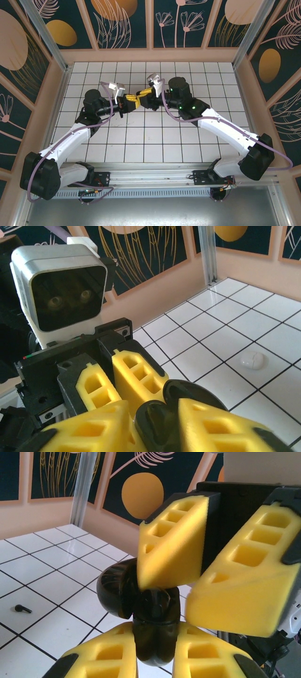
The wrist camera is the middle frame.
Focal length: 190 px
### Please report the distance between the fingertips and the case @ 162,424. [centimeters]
0.8 cm

